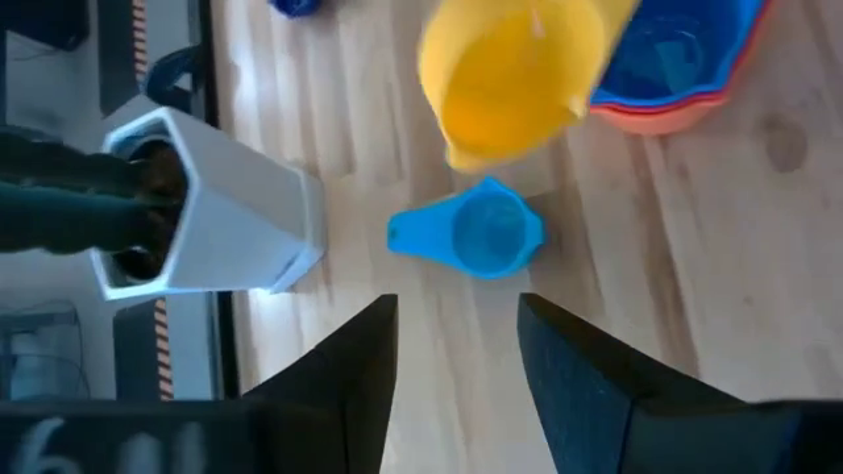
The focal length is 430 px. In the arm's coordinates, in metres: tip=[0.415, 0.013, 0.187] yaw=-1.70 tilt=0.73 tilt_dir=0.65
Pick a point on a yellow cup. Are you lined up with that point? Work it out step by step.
Yellow cup: at (516, 53)
Where the gripper would land if it went straight down: (604, 307)
Error right in the picture ~ 0.001 m
Error up in the picture ~ 0.097 m
Picture right, in the arm's axes = (cos(yaw), sin(yaw)) = (cos(-1.70), sin(-1.70)) = (-0.129, -0.992)
Picture up, in the arm's axes = (-sin(yaw), cos(yaw)) = (0.992, -0.129)
Move = error right * picture right + error up * picture up = 0.001 * (-0.129, -0.992) + 0.097 * (0.992, -0.129) = (0.096, -0.014) m
Target = tip + move = (0.415, 0.013) + (0.096, -0.014) = (0.511, -0.001) m
Distance to move = sqrt(0.096**2 + (-0.014)**2) = 0.097 m
Lined up (within 0.02 m)? 0.097 >= 0.02, so no
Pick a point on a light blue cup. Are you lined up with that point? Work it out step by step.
Light blue cup: at (476, 232)
Where the gripper would land if it went straight down: (604, 307)
Error right in the picture ~ -0.081 m
Error up in the picture ~ 0.053 m
Picture right, in the arm's axes = (cos(yaw), sin(yaw)) = (cos(-1.70), sin(-1.70)) = (-0.129, -0.992)
Picture up, in the arm's axes = (-sin(yaw), cos(yaw)) = (0.992, -0.129)
Move = error right * picture right + error up * picture up = -0.081 * (-0.129, -0.992) + 0.053 * (0.992, -0.129) = (0.063, 0.074) m
Target = tip + move = (0.415, 0.013) + (0.063, 0.074) = (0.478, 0.087) m
Distance to move = sqrt(0.063**2 + 0.074**2) = 0.097 m
Lined up (within 0.02 m)? 0.097 >= 0.02, so no
